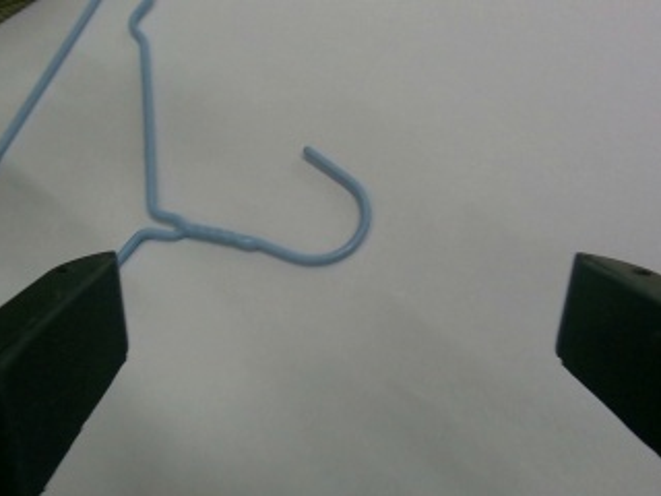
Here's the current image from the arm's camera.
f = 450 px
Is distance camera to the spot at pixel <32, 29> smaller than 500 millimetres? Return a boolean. True
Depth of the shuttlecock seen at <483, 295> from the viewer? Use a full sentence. This image doesn't seem to have a shuttlecock in it.
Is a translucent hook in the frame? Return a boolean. False
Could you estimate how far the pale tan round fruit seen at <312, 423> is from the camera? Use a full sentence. The camera can't see the pale tan round fruit from here.
